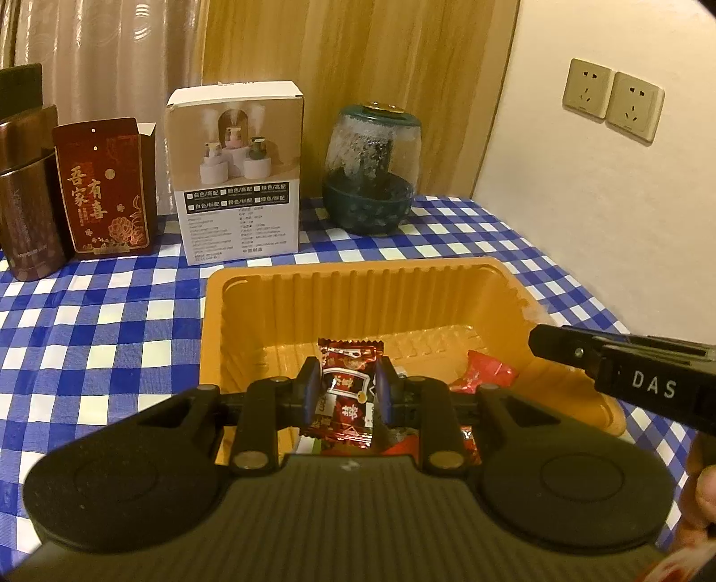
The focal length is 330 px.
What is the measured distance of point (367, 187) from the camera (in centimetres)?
38.9

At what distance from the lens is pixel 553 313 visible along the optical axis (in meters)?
0.36

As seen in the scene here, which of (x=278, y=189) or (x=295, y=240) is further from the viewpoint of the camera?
(x=295, y=240)

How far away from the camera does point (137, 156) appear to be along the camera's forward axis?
0.28 m

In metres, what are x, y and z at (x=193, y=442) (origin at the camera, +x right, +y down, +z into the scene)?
(-0.035, 0.036, 0.063)

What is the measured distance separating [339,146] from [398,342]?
24.2cm

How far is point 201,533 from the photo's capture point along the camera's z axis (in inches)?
1.50

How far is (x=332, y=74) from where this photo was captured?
395 millimetres

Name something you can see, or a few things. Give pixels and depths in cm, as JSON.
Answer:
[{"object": "red printed candy packet", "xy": [351, 356], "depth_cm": 15.1}, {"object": "dark green humidifier", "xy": [372, 170], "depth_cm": 37.5}, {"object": "orange plastic tray", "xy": [358, 273], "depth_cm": 26.9}, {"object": "white product box", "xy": [237, 179], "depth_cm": 30.7}, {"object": "red gift box", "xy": [105, 188], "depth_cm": 27.8}]

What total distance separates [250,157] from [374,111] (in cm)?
16.6

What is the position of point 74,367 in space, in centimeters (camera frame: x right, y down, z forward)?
(-23.3, 7.2, 20.6)

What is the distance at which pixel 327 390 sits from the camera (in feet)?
0.46

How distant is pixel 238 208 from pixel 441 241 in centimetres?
28.1

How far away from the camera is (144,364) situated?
0.23 meters

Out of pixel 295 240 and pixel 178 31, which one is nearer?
pixel 295 240

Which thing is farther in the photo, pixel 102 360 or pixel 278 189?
pixel 278 189

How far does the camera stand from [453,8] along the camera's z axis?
372 mm

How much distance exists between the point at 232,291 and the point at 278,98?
7.10 inches
